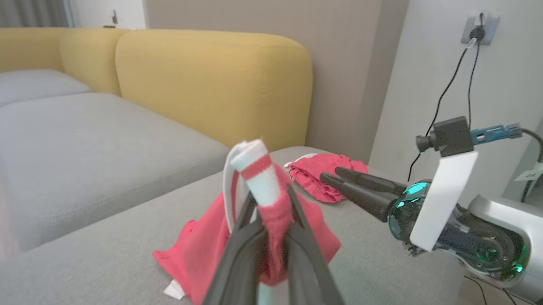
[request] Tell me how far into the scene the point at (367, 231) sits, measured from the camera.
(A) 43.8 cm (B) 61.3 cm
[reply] (A)
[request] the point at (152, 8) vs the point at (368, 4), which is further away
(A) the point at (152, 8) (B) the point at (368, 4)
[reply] (A)
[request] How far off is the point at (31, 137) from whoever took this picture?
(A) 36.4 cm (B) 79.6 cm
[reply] (B)
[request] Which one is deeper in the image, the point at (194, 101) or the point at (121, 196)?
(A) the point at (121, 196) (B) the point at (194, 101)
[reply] (B)
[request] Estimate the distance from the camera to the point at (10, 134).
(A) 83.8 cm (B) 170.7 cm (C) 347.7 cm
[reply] (A)
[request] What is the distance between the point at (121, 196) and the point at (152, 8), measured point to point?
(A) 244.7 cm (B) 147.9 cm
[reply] (B)
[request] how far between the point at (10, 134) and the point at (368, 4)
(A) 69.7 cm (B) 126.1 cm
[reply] (B)
